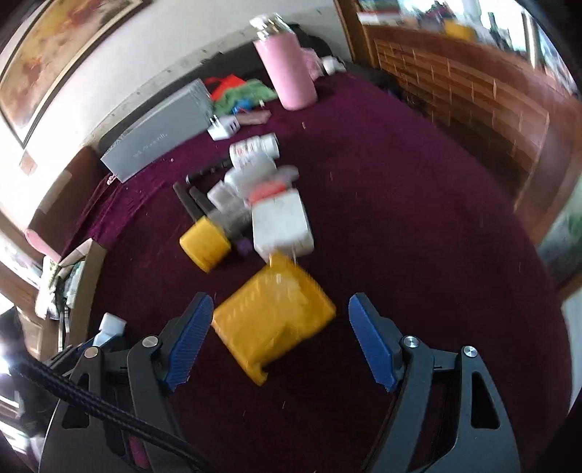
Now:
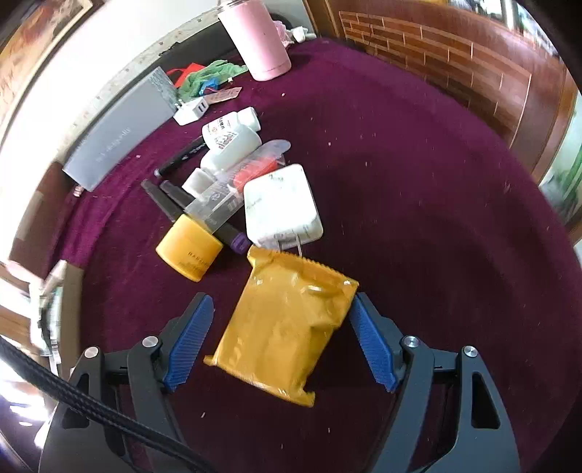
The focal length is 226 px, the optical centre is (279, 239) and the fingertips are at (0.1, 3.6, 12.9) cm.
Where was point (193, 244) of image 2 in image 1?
[209, 243]
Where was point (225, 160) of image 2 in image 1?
[244, 179]
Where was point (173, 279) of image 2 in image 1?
[188, 269]
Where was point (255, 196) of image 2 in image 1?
[261, 214]
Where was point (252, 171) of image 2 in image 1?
[264, 192]
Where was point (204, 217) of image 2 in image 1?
[222, 224]
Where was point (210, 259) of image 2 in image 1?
[221, 258]
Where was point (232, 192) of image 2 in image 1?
[246, 207]
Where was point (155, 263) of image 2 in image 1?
[175, 254]
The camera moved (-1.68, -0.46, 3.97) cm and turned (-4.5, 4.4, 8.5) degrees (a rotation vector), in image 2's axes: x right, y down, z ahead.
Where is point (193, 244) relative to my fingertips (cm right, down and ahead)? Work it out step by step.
Match in image 1: (209, 243)
Lens distortion: small
With the camera's turn undone = (209, 243) rotated by (4.5, -4.4, -8.5) degrees = (190, 237)
Disparity in y = 237 - 244 = -7 px, too small to triangulate
Depth by eye ~ 13.6 cm
Right of the camera ~ -5.5 cm
Down from the camera ~ 0.3 cm
Offset = (right, down, depth) - fingertips = (-5.5, 0.3, 13.6) - (0.1, 3.6, 12.9) = (-5.6, -3.3, 0.7) cm
Would closing now pinch that exact spot? no
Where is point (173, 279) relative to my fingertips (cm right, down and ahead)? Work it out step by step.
Match in image 1: (188, 269)
Lens distortion: small
With the camera's turn undone = (188, 269) rotated by (4.5, -4.4, -8.5) degrees = (173, 267)
Disparity in y = 267 - 279 = -12 px
Pixels from centre = 267 - 239 = 28 px
Depth = (focal length * move down - pixels from centre * move ahead) / disparity = (226 * (-0.46) - 28 * 3.97) / (-12) = (-103.96 - 111.16) / (-12) = -215.12 / (-12) = 17.9 cm
Right of the camera ~ -9.3 cm
Down from the camera ~ 3.5 cm
Offset = (right, down, depth) - fingertips = (-9.3, 3.5, 17.9) - (0.1, 3.6, 12.9) = (-9.4, -0.1, 5.0) cm
Would closing now pinch that exact spot? no
